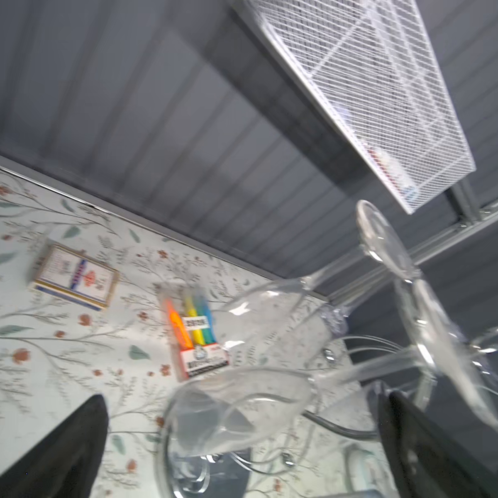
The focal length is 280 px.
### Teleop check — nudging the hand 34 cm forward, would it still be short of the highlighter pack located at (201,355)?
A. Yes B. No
B

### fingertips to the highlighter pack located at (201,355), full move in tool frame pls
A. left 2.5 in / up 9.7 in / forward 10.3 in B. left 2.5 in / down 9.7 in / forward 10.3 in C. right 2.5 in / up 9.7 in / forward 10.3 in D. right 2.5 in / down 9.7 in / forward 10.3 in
B

